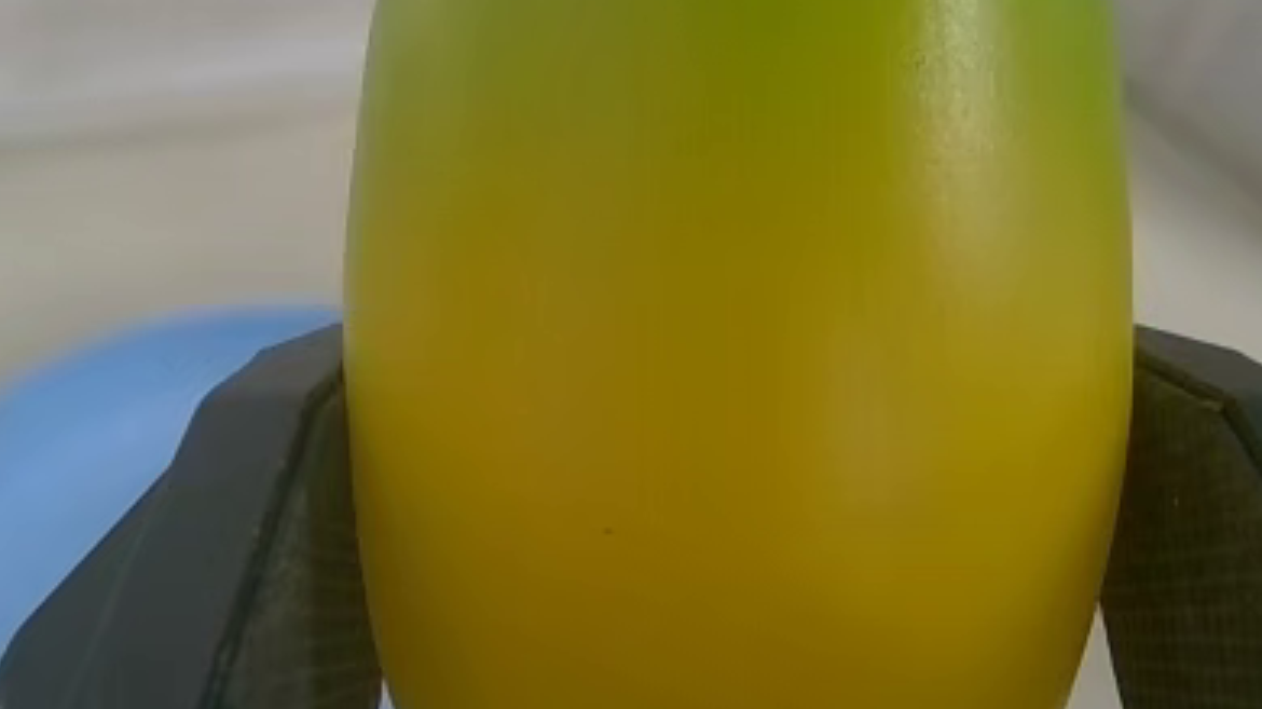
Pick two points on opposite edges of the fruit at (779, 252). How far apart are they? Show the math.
Real span ≈ 4.6 cm
Edges: (351, 252), (1127, 252)
Apparent span = 1127 − 351 = 776 px
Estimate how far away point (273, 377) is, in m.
0.083
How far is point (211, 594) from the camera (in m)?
0.063
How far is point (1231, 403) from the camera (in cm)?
7.6
